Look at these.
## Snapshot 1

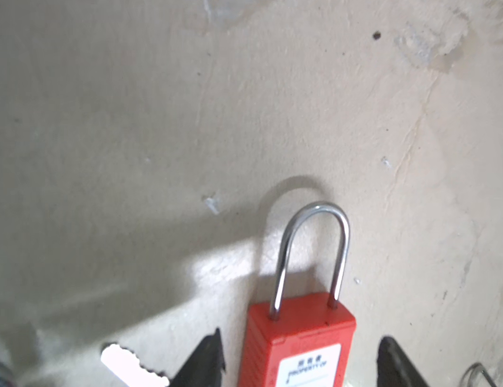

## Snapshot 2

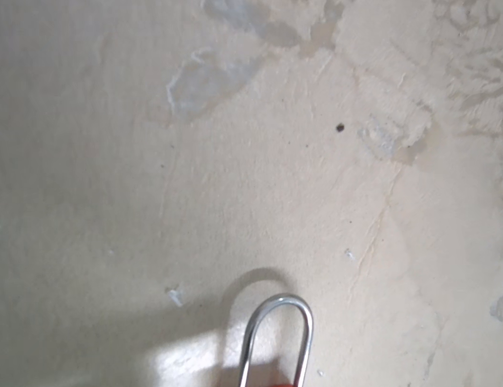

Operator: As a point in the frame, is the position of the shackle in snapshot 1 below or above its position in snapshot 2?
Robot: above
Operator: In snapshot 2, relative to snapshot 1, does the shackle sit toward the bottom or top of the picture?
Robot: bottom
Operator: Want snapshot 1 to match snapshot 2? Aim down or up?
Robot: up
